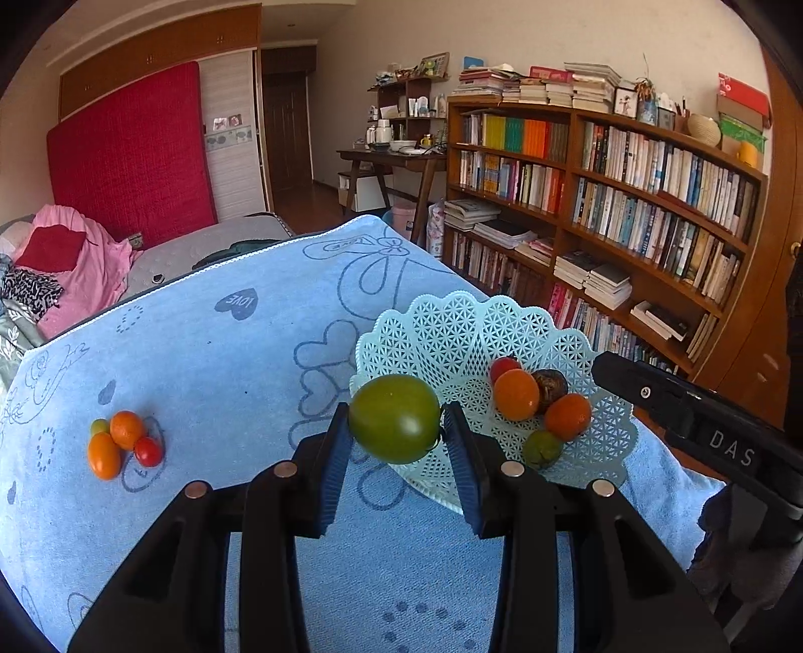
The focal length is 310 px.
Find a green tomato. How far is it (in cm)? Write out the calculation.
Pixel: (395, 418)
Edge pixels: (349, 417), (439, 421)
Size in pixels = sqrt((439 - 349)^2 + (421 - 417)^2) = 90 px
True size: about 3.2 cm
Depth = focal length * true size / size in pixels = 310 * 3.2 / 90 = 11.0 cm
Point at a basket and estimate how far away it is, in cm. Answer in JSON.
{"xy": [452, 327], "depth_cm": 28.4}
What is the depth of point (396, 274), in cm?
41.4
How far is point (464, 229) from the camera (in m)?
1.67
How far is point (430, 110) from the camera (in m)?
1.75
